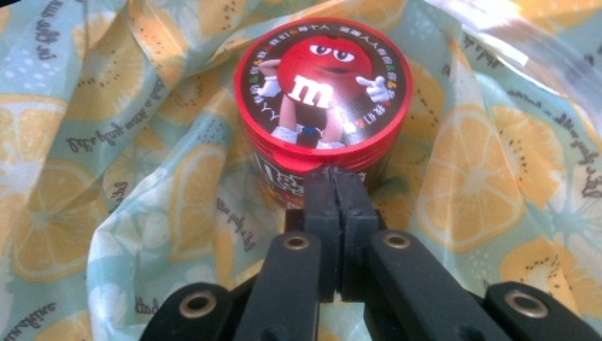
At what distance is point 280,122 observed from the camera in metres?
0.10

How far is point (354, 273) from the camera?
0.08m

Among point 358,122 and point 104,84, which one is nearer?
point 358,122

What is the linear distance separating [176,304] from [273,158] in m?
0.06

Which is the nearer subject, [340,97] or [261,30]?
[340,97]

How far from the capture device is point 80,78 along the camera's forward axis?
0.12 meters

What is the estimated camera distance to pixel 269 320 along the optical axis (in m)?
0.05

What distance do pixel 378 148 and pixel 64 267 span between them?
0.13 meters

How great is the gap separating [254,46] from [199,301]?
94mm

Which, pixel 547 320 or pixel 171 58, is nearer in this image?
pixel 547 320

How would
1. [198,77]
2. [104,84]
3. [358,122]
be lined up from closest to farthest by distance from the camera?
1. [358,122]
2. [104,84]
3. [198,77]

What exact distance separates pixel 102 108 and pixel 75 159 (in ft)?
0.07

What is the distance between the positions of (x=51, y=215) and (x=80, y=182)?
1.6 cm

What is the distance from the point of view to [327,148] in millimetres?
98

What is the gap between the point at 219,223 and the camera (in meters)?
0.16

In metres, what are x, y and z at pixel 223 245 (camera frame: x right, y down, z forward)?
(-0.038, 0.037, 0.153)

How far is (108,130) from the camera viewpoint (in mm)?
123

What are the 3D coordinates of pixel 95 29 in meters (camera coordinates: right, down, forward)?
(-0.076, -0.053, 0.114)

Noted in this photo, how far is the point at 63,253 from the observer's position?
0.395 feet

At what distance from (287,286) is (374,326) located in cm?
2.7

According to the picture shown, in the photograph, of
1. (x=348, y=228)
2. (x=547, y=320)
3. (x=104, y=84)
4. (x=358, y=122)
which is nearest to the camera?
(x=547, y=320)

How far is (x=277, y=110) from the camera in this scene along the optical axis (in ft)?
0.34

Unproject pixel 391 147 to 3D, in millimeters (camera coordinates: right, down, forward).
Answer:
(32, -8, 110)
